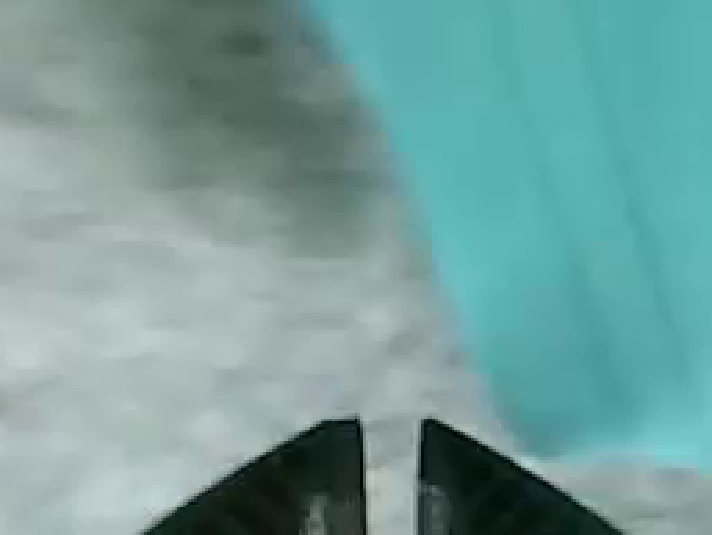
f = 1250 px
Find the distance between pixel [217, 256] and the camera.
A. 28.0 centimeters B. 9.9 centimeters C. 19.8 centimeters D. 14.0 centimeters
D
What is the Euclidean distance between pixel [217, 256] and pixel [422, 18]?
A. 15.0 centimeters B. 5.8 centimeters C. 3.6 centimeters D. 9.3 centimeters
C
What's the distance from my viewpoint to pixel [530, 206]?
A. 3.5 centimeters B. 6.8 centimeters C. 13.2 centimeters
C
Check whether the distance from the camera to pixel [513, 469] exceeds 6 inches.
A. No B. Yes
A
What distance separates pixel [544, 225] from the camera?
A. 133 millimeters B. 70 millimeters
A
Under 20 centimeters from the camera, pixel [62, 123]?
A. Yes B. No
A
